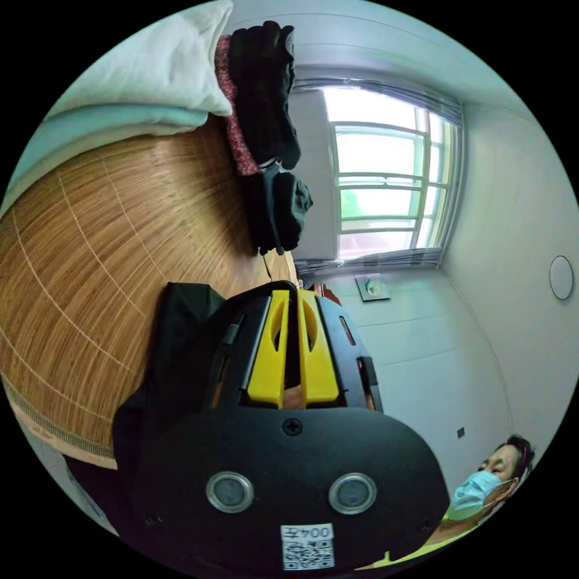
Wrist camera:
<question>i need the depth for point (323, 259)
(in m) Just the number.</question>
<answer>2.91</answer>
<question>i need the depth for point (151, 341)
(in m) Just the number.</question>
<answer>0.19</answer>
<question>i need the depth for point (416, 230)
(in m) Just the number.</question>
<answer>2.46</answer>
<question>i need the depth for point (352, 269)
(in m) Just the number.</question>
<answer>2.95</answer>
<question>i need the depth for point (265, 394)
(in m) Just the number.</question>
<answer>0.06</answer>
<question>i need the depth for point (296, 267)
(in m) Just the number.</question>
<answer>2.85</answer>
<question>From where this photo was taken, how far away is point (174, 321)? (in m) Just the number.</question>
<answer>0.22</answer>
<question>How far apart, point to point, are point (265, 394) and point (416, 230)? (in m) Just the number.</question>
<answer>3.52</answer>
